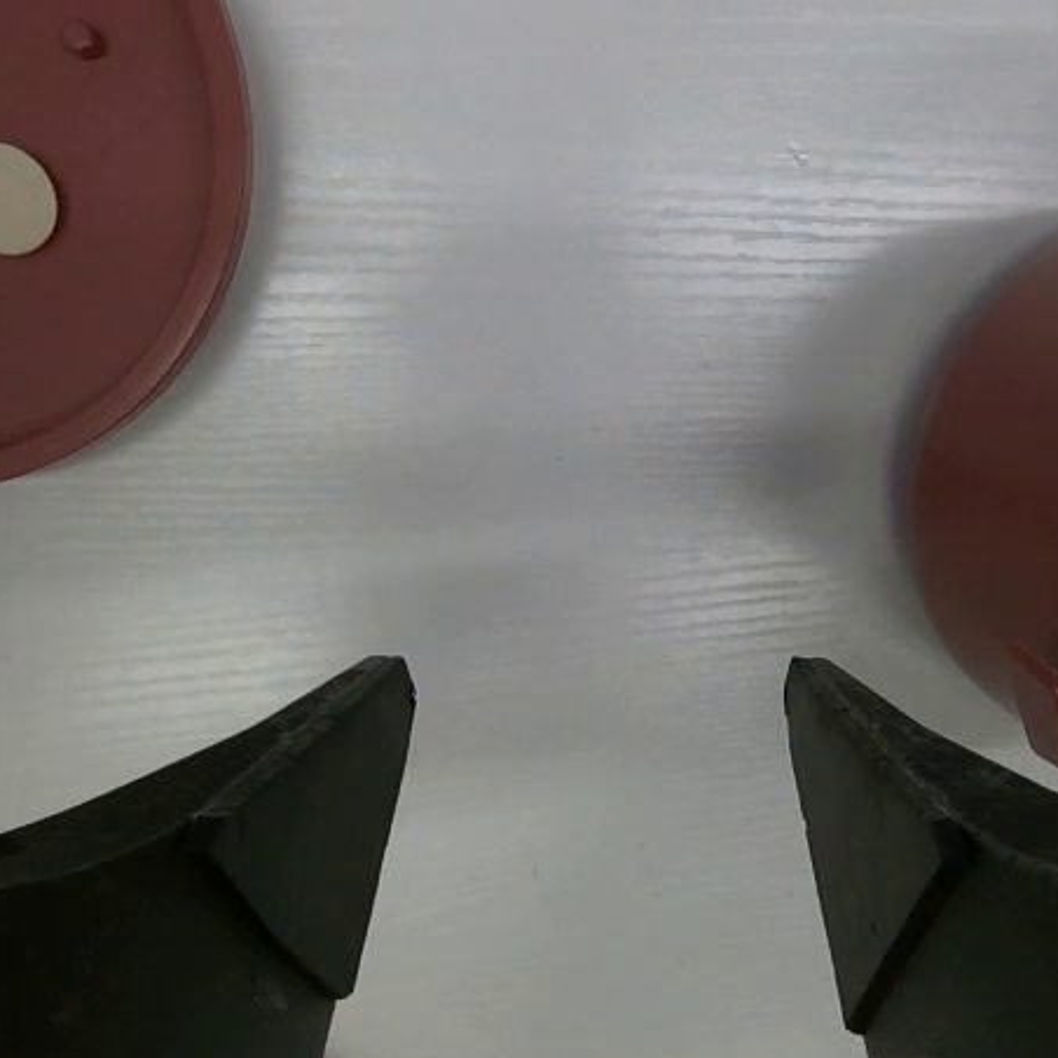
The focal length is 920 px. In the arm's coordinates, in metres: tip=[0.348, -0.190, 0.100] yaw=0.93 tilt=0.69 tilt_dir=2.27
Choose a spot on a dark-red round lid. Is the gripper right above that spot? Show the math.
Dark-red round lid: pixel (33, 317)
Where the gripper would land: (544, 563)
Error right in the picture ≈ -0.106 m
Error up in the picture ≈ 0.060 m
Picture right, in the arm's axes = (cos(yaw), sin(yaw)) = (cos(0.93), sin(0.93)) = (0.598, 0.802)
Picture up, in the arm's axes = (-sin(yaw), cos(yaw)) = (-0.802, 0.598)
Move = error right * picture right + error up * picture up = -0.106 * (0.598, 0.802) + 0.060 * (-0.802, 0.598) = (-0.112, -0.049) m
Goal = tip + move = (0.348, -0.190) + (-0.112, -0.049) = (0.236, -0.239) m
Length of the move = sqrt((-0.112)^2 + (-0.049)^2) = 0.122 m
Lined up (within 0.02 m)? 0.122 >= 0.02, so no
